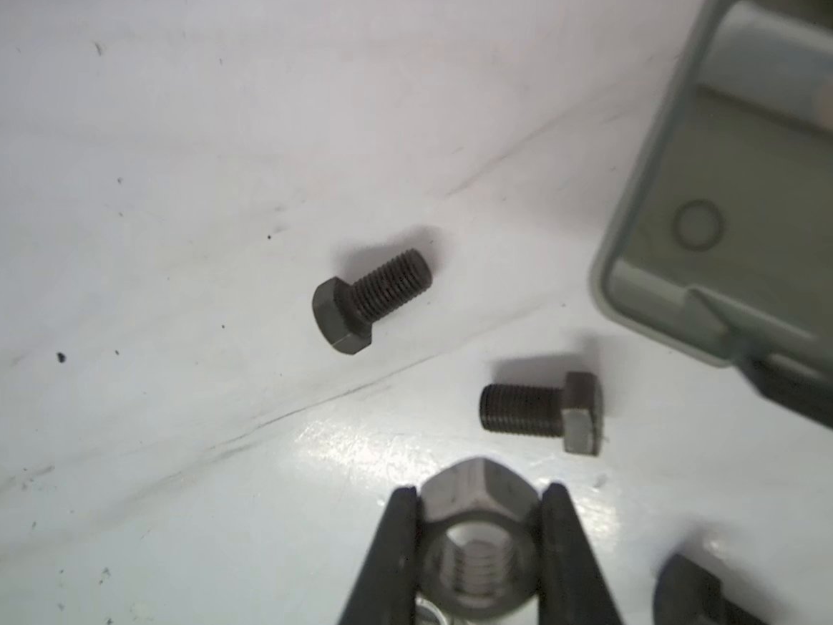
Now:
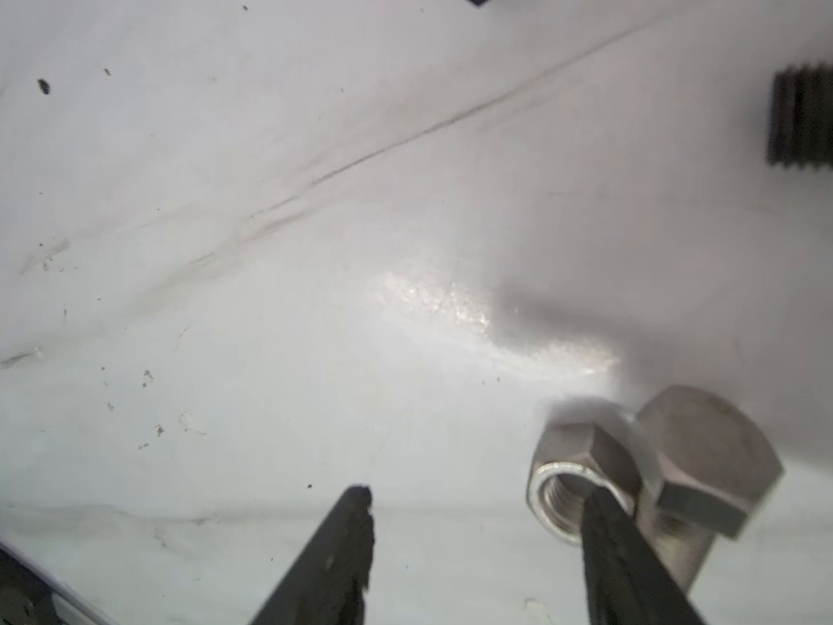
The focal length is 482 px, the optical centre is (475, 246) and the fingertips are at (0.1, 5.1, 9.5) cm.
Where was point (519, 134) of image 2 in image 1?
[380, 403]
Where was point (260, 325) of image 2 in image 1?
[212, 522]
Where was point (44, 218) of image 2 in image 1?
[34, 449]
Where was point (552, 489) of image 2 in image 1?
[418, 616]
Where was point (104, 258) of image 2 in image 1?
[84, 478]
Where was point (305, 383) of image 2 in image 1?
[243, 564]
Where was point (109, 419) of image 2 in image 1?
[57, 618]
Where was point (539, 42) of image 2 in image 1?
[388, 359]
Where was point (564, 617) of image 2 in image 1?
out of view
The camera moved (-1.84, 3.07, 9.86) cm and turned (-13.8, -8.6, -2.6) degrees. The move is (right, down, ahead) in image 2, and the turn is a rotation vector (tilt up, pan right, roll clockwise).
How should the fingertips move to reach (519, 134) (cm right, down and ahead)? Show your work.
In image 1: (380, 403)
Lens distortion: small, but non-square pixels can throw off triangulation
Estimated depth ≈ 10.1 cm
Right of the camera = (x − centre x) × depth / focal length = (519 − 475) × 10.1 / 482 = 0.9 cm
Down from the camera = (y − centre y) × depth / focal length = (134 − 246) × 10.1 / 482 = -2.3 cm
Offset = (right, down, depth) − fingertips = (0.9, -2.3, 10.1) − (0.1, 5.1, 9.5) = (0.8, -7.4, 0.6) cm
Is that point where the fingertips would close? no
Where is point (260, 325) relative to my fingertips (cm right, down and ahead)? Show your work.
In image 1: (212, 522)
Lens distortion: small
With the camera's turn undone = (212, 522) rotated by (13.8, 8.6, 2.6) degrees = (311, 364)
Parallax in x = 311 − 260 = 51 px
Pixels from centre = 311 − 475 = -164 px
Depth = (focal length × move right − pixels from centre × move ahead) / parallax = (482 × (-1.84) − (-164) × 9.86) / 51 = (-886.88 − (-1617.04)) / 51 = 730.16 / 51 = 14.3 cm
Right of the camera ≈ -6.4 cm
Down from the camera ≈ 2.2 cm
Offset = (right, down, depth) − fingertips = (-6.4, 2.2, 14.3) − (0.1, 5.1, 9.5) = (-6.5, -2.9, 4.8) cm
Is that point where the fingertips would close? no
